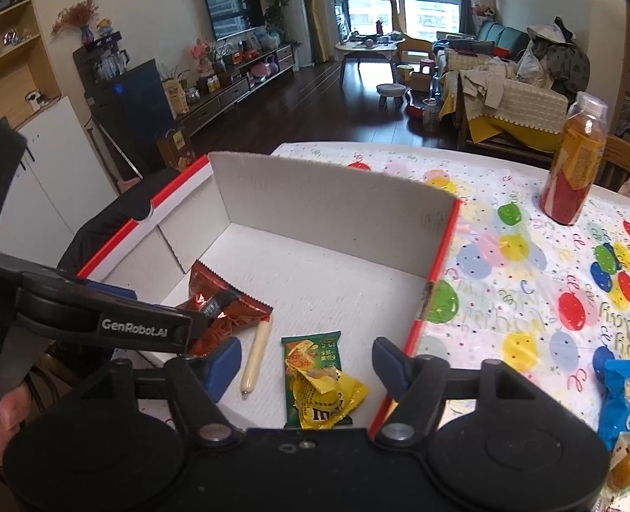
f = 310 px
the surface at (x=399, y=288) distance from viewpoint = 30.3 cm
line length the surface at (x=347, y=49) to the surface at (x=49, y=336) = 348.0 cm
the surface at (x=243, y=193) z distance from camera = 35.6 cm
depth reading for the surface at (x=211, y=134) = 254.3 cm
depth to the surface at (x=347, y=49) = 273.7 cm
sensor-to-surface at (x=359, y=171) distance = 26.4 cm
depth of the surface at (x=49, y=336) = 8.3 cm
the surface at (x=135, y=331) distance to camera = 12.0 cm
